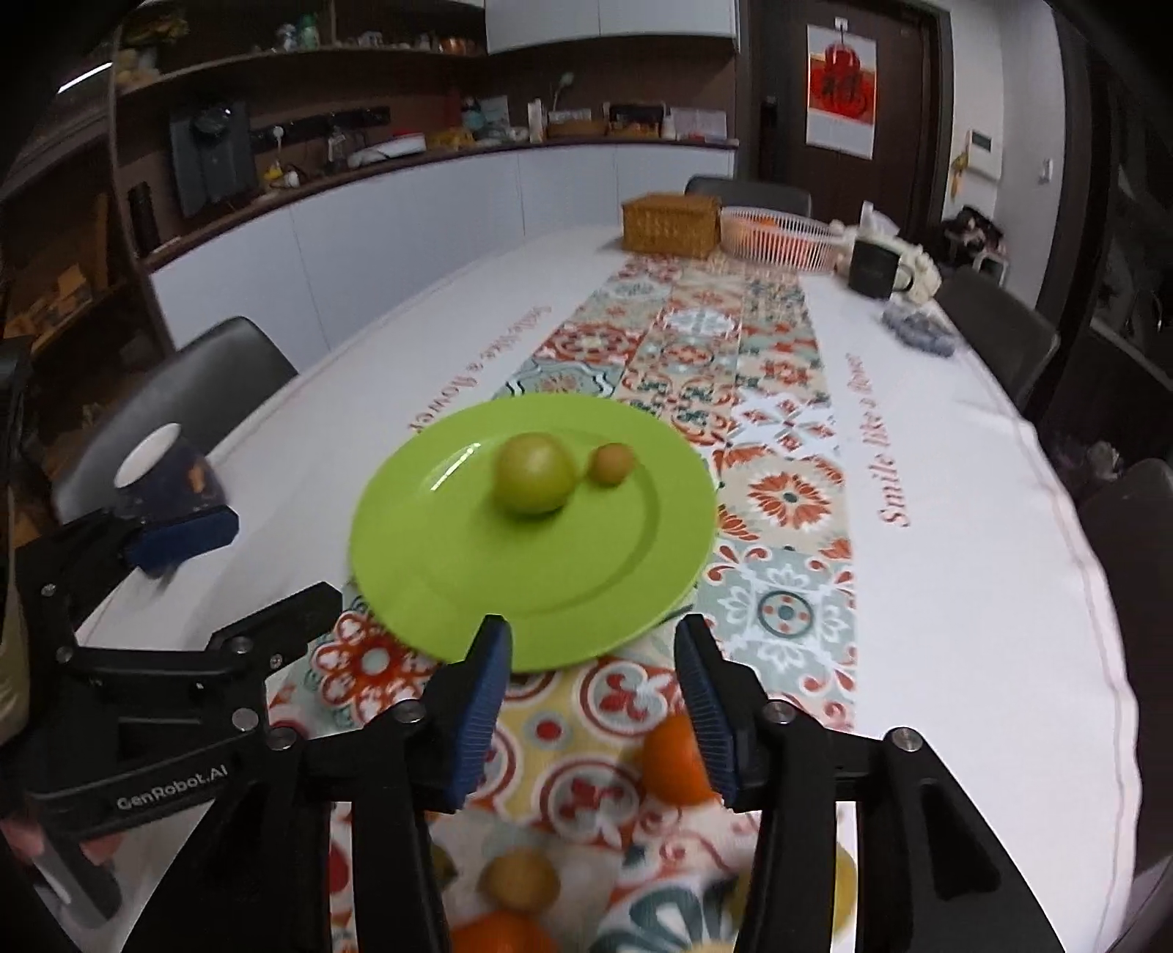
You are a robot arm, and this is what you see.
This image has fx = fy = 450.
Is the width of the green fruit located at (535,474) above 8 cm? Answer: nope
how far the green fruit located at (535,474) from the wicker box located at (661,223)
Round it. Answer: ~65 cm
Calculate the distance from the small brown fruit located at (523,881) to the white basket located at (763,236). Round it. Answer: ~87 cm
